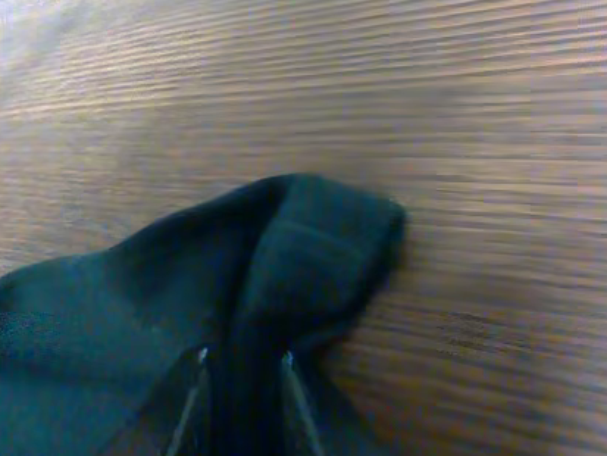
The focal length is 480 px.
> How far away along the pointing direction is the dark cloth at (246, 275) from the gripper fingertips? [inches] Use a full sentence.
The dark cloth at (246, 275) lies ahead of the gripper tips, along the gripper axis, by 0.9 inches.
